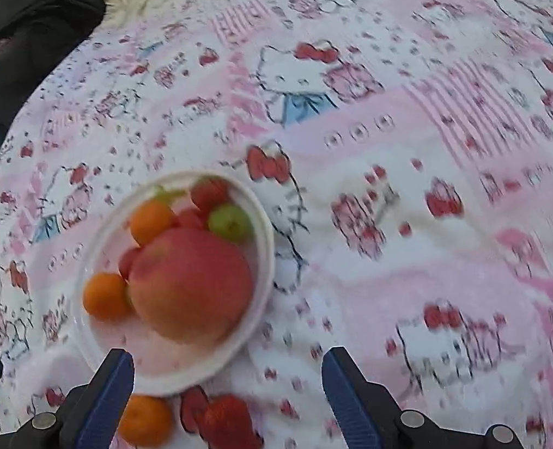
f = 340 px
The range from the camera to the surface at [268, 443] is 179 millimetres.
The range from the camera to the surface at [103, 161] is 373 millimetres.
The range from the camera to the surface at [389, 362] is 174 millimetres.
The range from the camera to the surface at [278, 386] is 196 millimetres.
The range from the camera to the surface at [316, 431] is 176 millimetres.
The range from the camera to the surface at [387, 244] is 219 millimetres.
